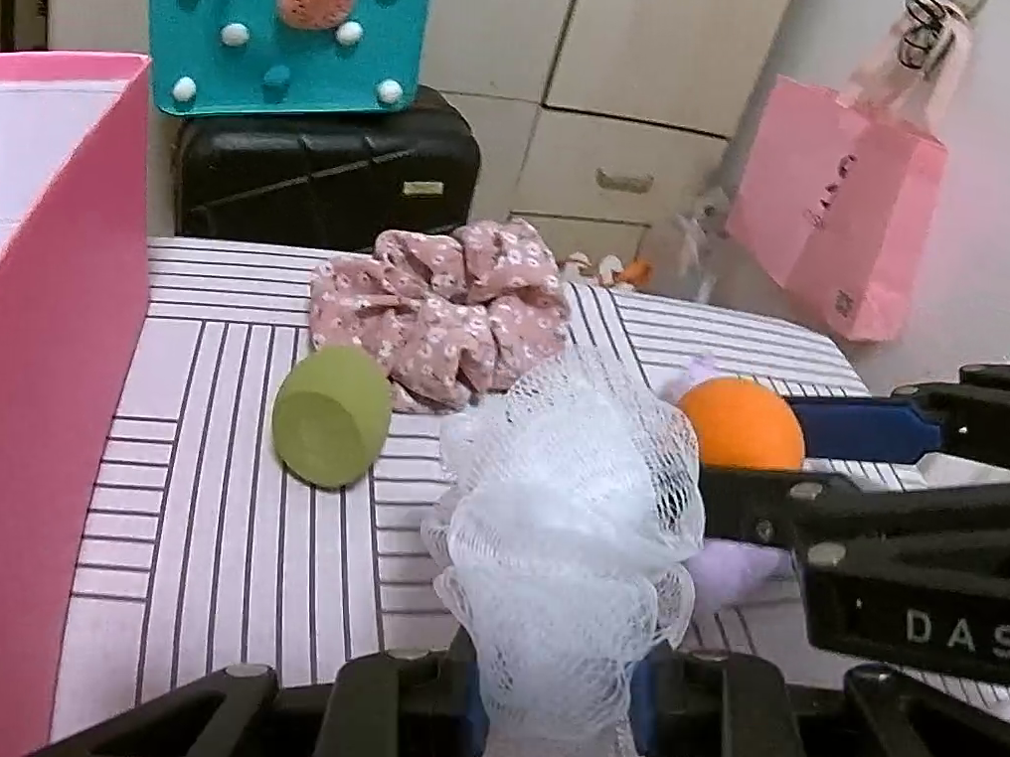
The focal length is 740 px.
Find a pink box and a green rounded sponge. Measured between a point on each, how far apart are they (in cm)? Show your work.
Pink box: pixel (7, 164), depth ~ 21.0 cm
Green rounded sponge: pixel (333, 402), depth ~ 22.6 cm
Offset in the image plane ~ 16.7 cm
Depth offset = 22.6 - 21.0 = 1.6 cm
Distance = sqrt(offset in the image plane**2 + depth offset**2) = sqrt(16.7**2 + 1.6**2) = 16.8 cm
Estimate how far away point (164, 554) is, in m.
0.20
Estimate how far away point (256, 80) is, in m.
0.67
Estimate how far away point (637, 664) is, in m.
0.12
